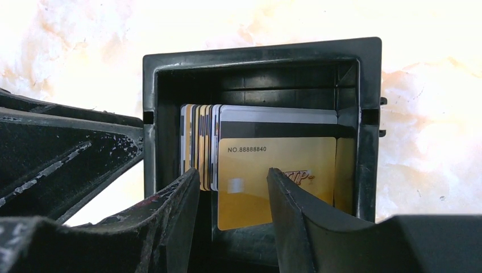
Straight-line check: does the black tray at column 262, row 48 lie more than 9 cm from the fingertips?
no

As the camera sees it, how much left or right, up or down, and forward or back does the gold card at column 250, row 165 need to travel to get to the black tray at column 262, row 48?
0.5 cm to the right, then 6.0 cm up, then 2.2 cm back

